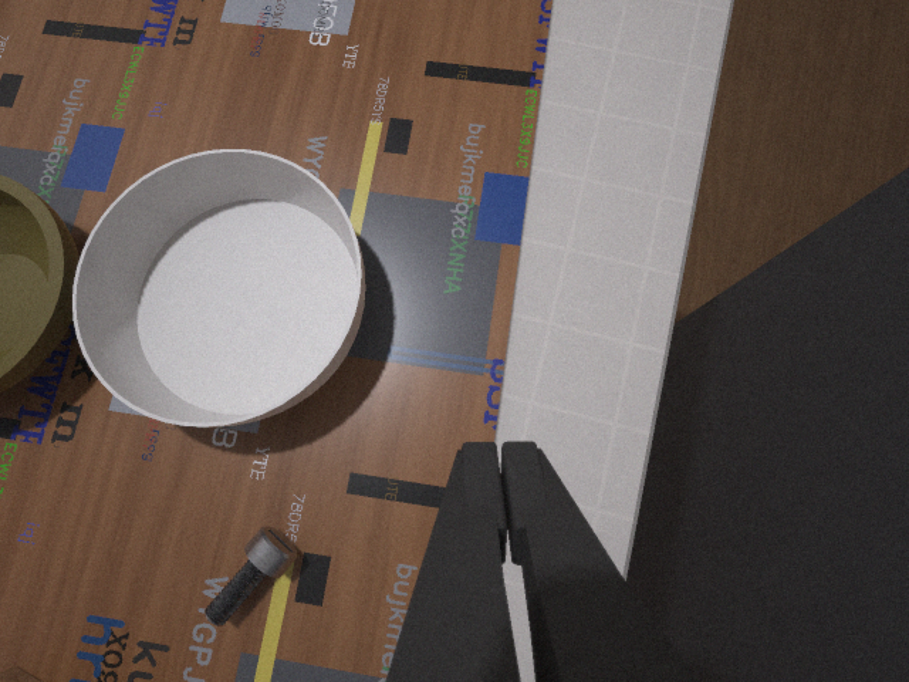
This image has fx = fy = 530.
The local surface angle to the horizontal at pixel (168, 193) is 81 deg.
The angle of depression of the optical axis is 77 deg.
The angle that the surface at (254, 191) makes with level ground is 72 deg.
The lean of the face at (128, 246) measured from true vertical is 12 deg.
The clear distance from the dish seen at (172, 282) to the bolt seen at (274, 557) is 34 millimetres.
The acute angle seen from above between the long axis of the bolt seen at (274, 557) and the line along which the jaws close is 49 deg.
